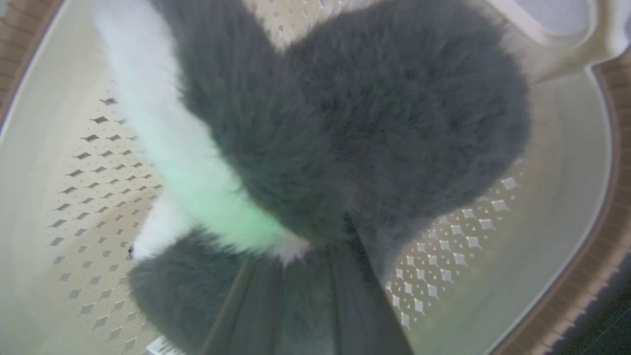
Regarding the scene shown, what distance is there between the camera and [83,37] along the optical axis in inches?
4.32

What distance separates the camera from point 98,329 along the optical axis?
150mm

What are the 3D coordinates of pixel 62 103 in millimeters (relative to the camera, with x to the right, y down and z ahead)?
(-131, -36, 122)

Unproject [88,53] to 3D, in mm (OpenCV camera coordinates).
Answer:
(-112, -60, 116)

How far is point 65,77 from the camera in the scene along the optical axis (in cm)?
11.5

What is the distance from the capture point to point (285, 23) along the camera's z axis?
0.195 metres

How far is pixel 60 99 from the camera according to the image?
120mm

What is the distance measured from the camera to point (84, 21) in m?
0.106

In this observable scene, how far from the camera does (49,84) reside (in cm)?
11.1

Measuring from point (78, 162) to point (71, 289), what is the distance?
3.27 inches

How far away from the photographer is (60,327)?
0.451ft

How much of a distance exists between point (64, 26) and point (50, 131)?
6.0 centimetres

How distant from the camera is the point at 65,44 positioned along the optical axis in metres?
0.106

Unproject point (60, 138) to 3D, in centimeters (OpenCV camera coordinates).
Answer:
(-14.3, -1.9, 13.3)
